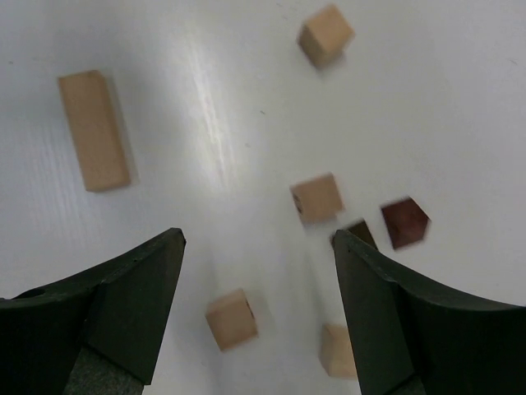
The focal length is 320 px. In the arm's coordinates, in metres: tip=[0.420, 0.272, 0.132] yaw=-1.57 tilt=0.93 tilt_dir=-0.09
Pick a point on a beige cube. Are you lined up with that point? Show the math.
Beige cube: at (316, 197)
Going straight down, the gripper lands at: (246, 226)
Gap right in the picture ≈ 0.051 m
Gap up in the picture ≈ 0.024 m
Picture right, in the arm's axes = (cos(yaw), sin(yaw)) = (cos(-1.57), sin(-1.57)) = (0.001, -1.000)
Picture up, in the arm's axes = (-sin(yaw), cos(yaw)) = (1.000, 0.001)
Move = gap right · picture right + gap up · picture up = 0.051 · (0.001, -1.000) + 0.024 · (1.000, 0.001) = (0.024, -0.051) m
Goal = tip + move = (0.420, 0.272) + (0.024, -0.051) = (0.444, 0.221) m
Distance to move = √(0.024² + (-0.051)²) = 0.056 m
Lined up (within 0.02 m)? 0.056 ≥ 0.02, so no
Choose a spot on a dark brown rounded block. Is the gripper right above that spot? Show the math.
Dark brown rounded block: at (406, 220)
Going straight down, the gripper lands at: (246, 226)
Gap right in the picture ≈ 0.132 m
Gap up in the picture ≈ 0.007 m
Picture right, in the arm's axes = (cos(yaw), sin(yaw)) = (cos(-1.57), sin(-1.57)) = (0.001, -1.000)
Picture up, in the arm's axes = (-sin(yaw), cos(yaw)) = (1.000, 0.001)
Move = gap right · picture right + gap up · picture up = 0.132 · (0.001, -1.000) + 0.007 · (1.000, 0.001) = (0.007, -0.132) m
Goal = tip + move = (0.420, 0.272) + (0.007, -0.132) = (0.427, 0.140) m
Distance to move = √(0.007² + (-0.132)²) = 0.132 m
Lined up (within 0.02 m)? 0.132 ≥ 0.02, so no
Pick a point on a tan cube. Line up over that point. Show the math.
Tan cube: at (231, 318)
Going straight down, the gripper lands at: (246, 226)
Gap right in the picture ≈ -0.011 m
Gap up in the picture ≈ -0.065 m
Picture right, in the arm's axes = (cos(yaw), sin(yaw)) = (cos(-1.57), sin(-1.57)) = (0.001, -1.000)
Picture up, in the arm's axes = (-sin(yaw), cos(yaw)) = (1.000, 0.001)
Move = gap right · picture right + gap up · picture up = -0.011 · (0.001, -1.000) + (-0.065) · (1.000, 0.001) = (-0.065, 0.011) m
Goal = tip + move = (0.420, 0.272) + (-0.065, 0.011) = (0.355, 0.283) m
Distance to move = √((-0.065)² + 0.011²) = 0.066 m
Lined up before the move (within 0.02 m)? 0.066 ≥ 0.02, so no
